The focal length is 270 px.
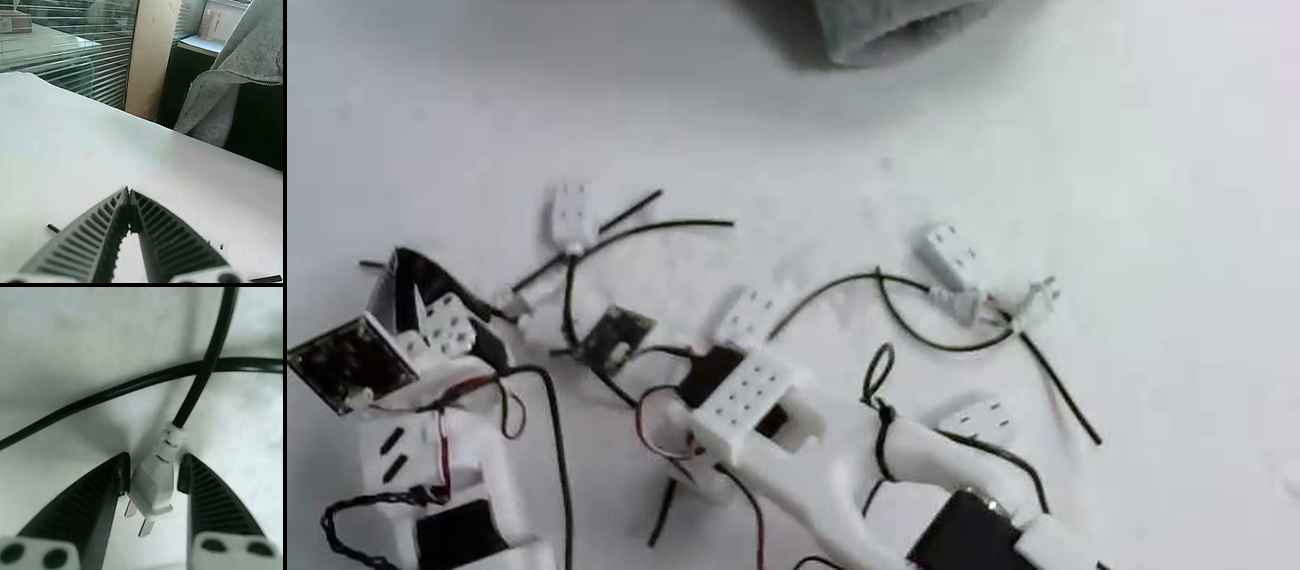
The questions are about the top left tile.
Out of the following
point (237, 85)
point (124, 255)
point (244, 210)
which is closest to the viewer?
point (124, 255)

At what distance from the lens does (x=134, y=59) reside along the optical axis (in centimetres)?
112.9

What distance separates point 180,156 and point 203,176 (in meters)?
0.054

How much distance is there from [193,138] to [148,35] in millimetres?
794

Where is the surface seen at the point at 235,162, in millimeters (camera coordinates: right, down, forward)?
(155, 36, 440)

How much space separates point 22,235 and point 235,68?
0.323 metres

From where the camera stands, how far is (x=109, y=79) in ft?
3.440

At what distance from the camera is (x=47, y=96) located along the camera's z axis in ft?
1.713

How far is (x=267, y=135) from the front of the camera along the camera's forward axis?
0.472 meters

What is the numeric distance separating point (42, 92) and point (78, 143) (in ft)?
0.623

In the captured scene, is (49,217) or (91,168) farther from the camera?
(91,168)

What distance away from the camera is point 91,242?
94mm

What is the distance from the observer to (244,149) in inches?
20.20

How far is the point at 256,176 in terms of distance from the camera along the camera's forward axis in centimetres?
41.9

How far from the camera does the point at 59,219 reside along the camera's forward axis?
0.897 feet

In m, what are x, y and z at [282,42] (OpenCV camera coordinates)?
(0.181, -0.128, 0.342)

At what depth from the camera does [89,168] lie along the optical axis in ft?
1.162

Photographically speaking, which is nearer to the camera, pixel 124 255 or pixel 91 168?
pixel 124 255

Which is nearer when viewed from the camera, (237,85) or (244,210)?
(244,210)

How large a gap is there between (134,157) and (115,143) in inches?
1.67

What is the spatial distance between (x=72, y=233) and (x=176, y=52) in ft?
4.858

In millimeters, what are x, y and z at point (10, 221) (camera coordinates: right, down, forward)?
(-128, 77, 263)

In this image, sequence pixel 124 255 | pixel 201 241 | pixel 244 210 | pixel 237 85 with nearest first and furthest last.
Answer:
pixel 201 241 < pixel 124 255 < pixel 244 210 < pixel 237 85
